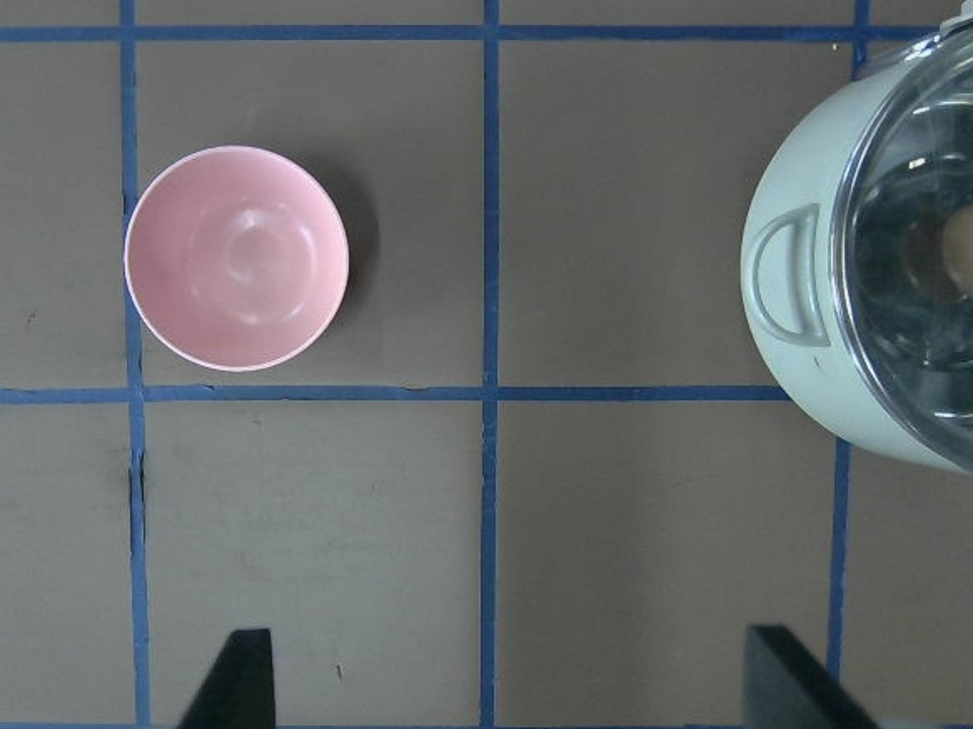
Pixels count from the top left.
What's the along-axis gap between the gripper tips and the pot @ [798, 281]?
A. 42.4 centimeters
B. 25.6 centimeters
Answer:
B
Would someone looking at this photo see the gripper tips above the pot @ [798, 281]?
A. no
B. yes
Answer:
A
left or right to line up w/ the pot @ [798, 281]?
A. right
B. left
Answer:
A
